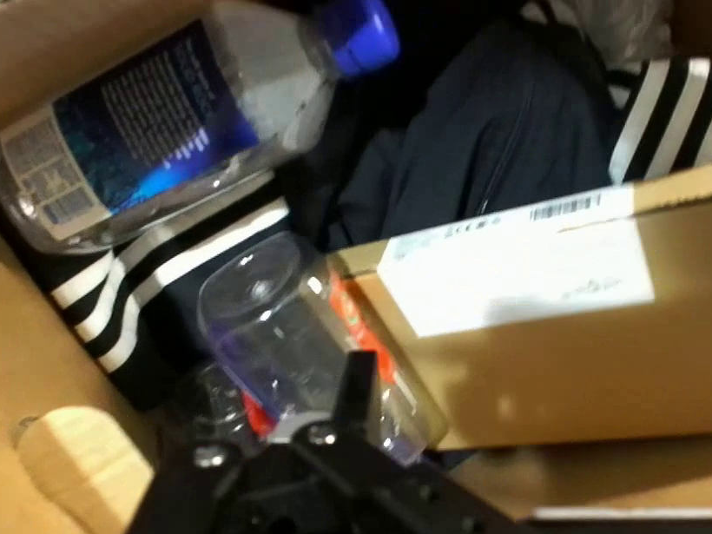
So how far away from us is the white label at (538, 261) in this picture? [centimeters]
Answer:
That's 29.2 centimeters.
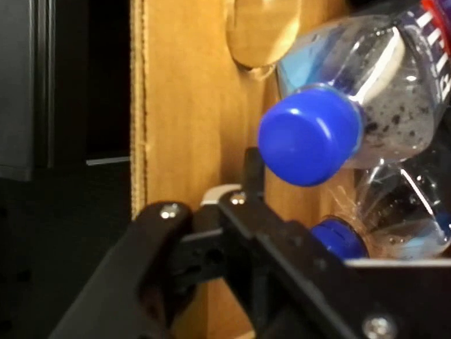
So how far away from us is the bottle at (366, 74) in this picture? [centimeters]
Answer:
That's 16.5 centimeters.
